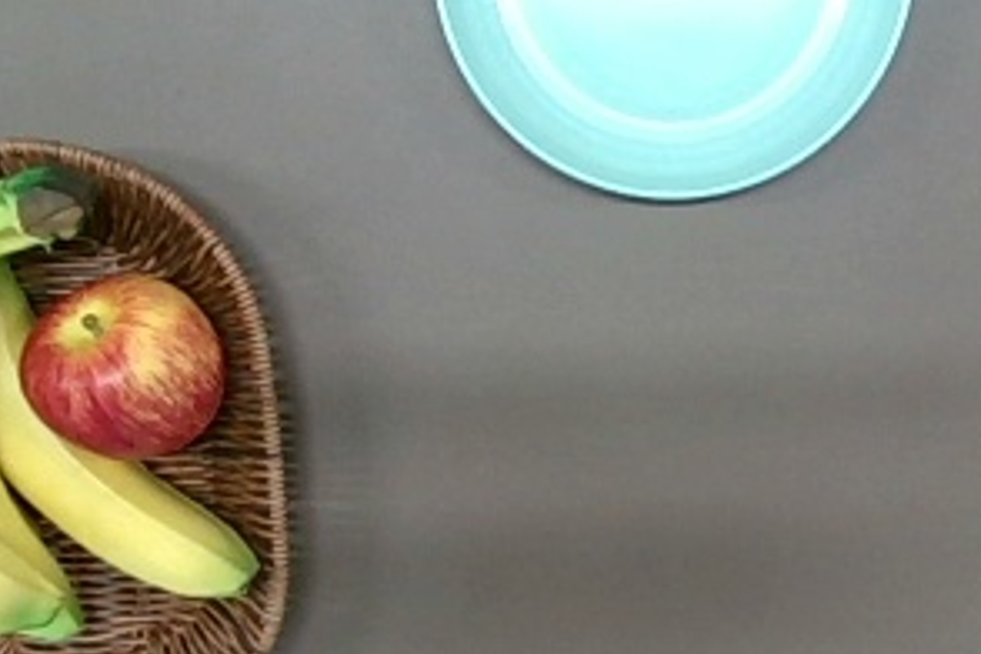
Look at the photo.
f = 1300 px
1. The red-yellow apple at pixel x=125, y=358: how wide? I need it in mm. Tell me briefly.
For the red-yellow apple at pixel x=125, y=358, the width is 78 millimetres.
